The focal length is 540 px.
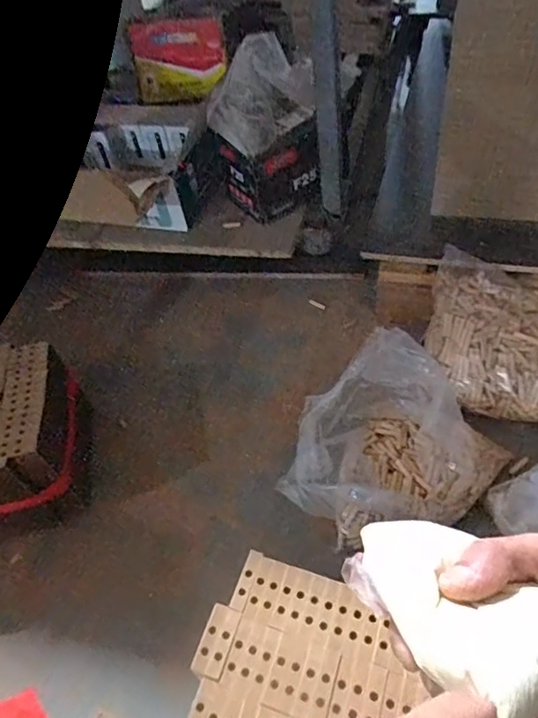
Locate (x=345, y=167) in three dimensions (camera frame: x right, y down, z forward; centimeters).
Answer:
(14.8, -37.0, 103.7)

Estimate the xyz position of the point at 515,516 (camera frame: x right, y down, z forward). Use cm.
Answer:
(34.3, 22.0, 74.5)

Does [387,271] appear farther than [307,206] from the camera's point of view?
No

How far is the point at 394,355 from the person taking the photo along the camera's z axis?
756 millimetres

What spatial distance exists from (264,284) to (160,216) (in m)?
0.265

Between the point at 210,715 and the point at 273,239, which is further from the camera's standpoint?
the point at 273,239

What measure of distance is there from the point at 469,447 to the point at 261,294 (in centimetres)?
54.4

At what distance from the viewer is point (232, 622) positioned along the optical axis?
1.807 ft

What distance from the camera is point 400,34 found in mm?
1488

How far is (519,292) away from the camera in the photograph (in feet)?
2.922

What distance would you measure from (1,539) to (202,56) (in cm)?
111.3

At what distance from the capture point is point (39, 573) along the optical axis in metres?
0.776

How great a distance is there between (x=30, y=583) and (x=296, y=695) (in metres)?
0.459

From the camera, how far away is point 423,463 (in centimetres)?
77.3

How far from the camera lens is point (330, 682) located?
1.654 ft

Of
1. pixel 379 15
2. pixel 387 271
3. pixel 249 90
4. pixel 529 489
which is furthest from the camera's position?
pixel 379 15

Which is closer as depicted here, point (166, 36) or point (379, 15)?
point (166, 36)

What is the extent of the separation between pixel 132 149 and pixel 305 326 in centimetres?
52.8

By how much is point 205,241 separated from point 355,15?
2.570ft

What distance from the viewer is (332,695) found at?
1.633ft

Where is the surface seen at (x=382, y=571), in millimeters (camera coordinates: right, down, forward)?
(56, 104, 262)

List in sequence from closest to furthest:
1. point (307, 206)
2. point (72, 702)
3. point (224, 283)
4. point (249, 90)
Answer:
point (72, 702), point (249, 90), point (307, 206), point (224, 283)

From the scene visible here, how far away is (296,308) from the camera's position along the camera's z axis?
3.646 ft
